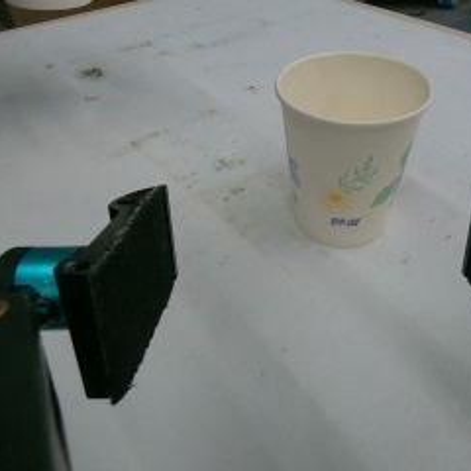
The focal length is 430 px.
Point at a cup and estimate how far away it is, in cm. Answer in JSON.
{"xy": [354, 95], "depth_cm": 22.7}
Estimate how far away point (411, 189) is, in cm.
26.6
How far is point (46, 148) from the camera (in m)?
0.306
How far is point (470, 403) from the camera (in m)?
0.167
